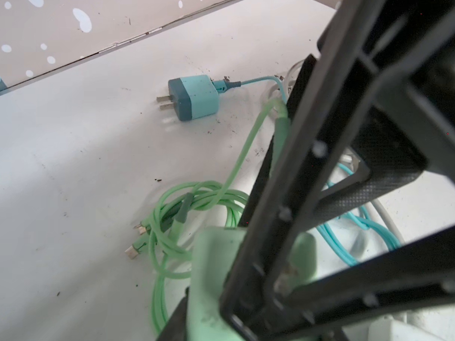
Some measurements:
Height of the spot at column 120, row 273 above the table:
0mm.
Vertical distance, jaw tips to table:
89mm.
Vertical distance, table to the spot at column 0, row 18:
44mm.
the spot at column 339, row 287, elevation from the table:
136mm.
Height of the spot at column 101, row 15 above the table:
20mm.
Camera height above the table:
194mm.
